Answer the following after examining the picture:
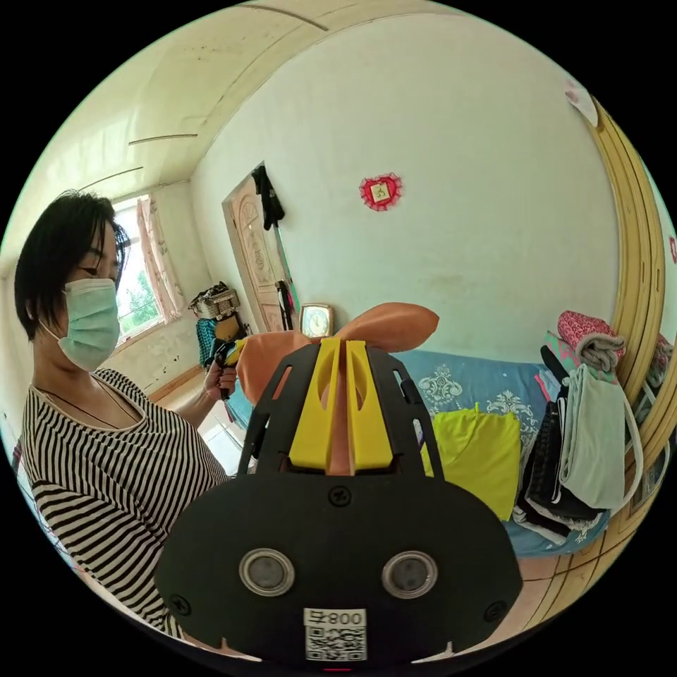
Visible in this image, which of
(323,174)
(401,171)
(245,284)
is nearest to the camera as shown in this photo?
(401,171)

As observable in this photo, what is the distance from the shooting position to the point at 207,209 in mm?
2155

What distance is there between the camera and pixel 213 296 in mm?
2332

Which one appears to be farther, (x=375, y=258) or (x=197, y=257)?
(x=197, y=257)

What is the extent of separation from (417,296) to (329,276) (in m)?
0.728

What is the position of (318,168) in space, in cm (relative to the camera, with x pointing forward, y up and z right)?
(111.7, 129.1, -17.3)

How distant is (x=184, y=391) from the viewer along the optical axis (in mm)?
2625

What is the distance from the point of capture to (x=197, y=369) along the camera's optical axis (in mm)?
2997

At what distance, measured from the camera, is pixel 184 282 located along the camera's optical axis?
257.6 centimetres

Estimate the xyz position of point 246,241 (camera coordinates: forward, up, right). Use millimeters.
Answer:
(2064, 1247, -1164)

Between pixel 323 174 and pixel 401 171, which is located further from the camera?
pixel 323 174

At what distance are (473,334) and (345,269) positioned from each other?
3.343ft

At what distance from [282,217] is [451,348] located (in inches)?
68.59

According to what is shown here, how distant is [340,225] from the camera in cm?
127.6

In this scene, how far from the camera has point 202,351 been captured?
290.8 centimetres

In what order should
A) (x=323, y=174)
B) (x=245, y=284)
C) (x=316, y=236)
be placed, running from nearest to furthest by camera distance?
1. (x=323, y=174)
2. (x=316, y=236)
3. (x=245, y=284)

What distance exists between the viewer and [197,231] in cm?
256.5

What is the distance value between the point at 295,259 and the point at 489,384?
69.83 inches

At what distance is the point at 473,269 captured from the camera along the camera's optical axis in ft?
3.067

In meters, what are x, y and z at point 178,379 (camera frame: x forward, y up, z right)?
(2.752, -0.617, -2.890)

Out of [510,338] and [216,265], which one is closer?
[510,338]

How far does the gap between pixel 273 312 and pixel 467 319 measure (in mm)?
2117

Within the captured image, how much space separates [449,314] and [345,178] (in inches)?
45.07
